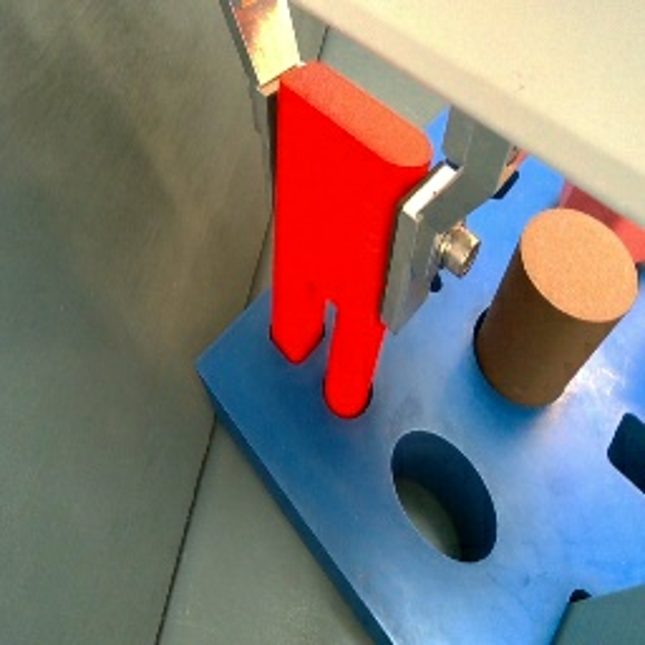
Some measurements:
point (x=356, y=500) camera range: 0.157m
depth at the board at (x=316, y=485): 0.160m
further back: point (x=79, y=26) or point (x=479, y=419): point (x=79, y=26)
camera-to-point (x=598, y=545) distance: 0.147m
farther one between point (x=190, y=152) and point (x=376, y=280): point (x=190, y=152)
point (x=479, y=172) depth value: 0.091m
